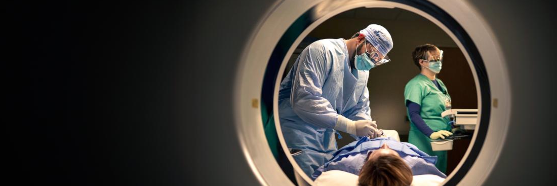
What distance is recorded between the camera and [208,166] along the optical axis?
1.77ft

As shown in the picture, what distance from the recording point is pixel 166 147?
0.53 m

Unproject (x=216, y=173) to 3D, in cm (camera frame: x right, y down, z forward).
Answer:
(-9, 11, 54)

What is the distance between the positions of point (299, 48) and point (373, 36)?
1.81 metres

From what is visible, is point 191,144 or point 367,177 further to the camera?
point 367,177

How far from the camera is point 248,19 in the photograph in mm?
546

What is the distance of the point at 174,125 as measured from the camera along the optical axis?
0.53m

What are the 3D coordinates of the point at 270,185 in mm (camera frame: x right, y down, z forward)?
(-13, 138, 586)

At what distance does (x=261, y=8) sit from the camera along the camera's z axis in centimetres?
55

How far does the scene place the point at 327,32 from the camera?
434 centimetres

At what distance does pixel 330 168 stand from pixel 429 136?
96 cm

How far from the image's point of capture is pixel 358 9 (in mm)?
4256

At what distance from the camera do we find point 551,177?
0.57 metres

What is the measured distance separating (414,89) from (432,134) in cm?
31

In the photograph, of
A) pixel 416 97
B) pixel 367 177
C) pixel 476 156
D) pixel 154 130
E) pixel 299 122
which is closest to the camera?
pixel 154 130

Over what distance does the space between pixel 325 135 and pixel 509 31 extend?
128cm

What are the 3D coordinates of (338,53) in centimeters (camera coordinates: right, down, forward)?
(27, -18, 184)

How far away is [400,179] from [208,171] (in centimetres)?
102

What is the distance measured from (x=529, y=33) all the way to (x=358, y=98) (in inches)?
58.3

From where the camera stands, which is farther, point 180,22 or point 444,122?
point 444,122

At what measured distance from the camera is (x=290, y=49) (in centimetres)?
89

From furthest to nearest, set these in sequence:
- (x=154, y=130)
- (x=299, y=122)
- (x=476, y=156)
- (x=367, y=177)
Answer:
(x=299, y=122)
(x=367, y=177)
(x=476, y=156)
(x=154, y=130)

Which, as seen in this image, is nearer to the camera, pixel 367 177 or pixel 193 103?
pixel 193 103
